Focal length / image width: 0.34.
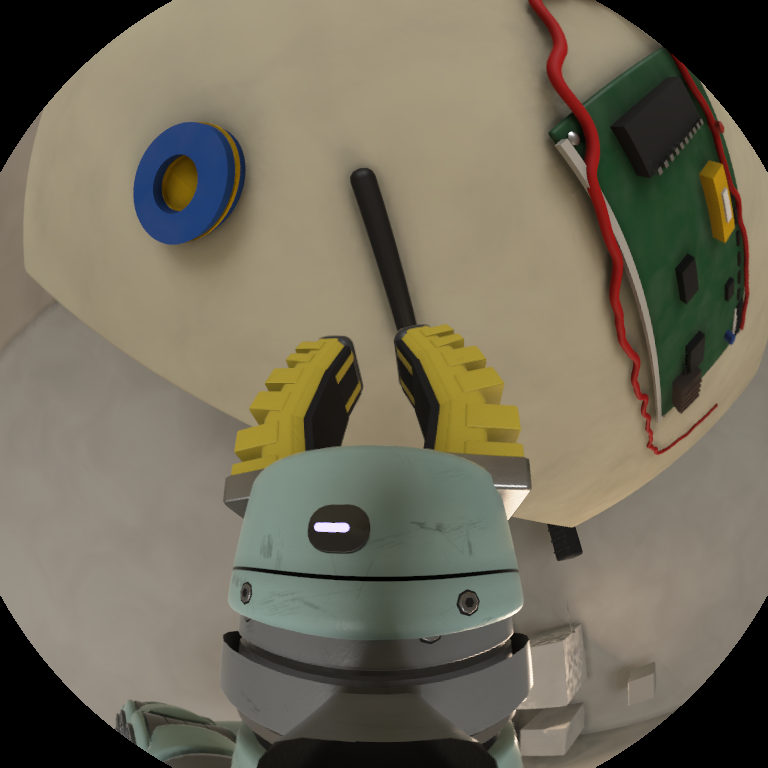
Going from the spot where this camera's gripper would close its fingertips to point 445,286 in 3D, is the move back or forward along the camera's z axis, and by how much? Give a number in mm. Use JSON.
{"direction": "forward", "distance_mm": 88}

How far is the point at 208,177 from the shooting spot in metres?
0.113

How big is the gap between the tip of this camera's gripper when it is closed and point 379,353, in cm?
13.5

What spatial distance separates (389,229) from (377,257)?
23 millimetres

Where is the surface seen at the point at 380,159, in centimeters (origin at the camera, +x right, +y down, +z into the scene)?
(-0.2, -15.7, 13.8)

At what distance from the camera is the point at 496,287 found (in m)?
0.204

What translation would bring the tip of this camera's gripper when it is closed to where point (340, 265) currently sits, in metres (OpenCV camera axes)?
(-0.032, -0.089, 0.075)

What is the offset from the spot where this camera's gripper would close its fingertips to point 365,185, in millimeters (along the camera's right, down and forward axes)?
(-9, -124, 20)

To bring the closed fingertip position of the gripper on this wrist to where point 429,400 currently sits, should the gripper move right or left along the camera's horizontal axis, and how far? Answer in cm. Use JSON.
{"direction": "right", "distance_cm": 1.7}

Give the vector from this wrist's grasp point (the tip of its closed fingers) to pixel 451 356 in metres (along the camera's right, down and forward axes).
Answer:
(0.027, -0.004, -0.027)

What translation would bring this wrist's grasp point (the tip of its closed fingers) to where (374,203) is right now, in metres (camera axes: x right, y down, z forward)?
(-0.003, -0.115, 0.029)

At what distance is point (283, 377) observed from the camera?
0.095 m

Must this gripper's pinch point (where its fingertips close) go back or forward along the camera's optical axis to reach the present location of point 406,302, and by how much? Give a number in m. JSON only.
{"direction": "forward", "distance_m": 0.080}

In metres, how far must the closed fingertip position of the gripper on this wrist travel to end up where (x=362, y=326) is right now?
0.123

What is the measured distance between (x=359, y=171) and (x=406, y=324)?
0.124 meters

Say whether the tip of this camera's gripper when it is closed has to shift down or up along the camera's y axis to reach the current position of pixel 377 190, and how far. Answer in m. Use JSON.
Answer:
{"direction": "up", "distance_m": 0.124}

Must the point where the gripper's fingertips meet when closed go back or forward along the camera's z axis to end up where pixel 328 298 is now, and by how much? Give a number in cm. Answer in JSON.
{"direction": "forward", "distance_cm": 9.4}

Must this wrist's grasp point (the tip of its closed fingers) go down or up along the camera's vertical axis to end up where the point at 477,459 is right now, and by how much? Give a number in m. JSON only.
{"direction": "down", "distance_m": 0.023}

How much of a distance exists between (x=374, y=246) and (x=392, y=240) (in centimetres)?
1.3

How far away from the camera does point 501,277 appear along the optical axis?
19.8cm
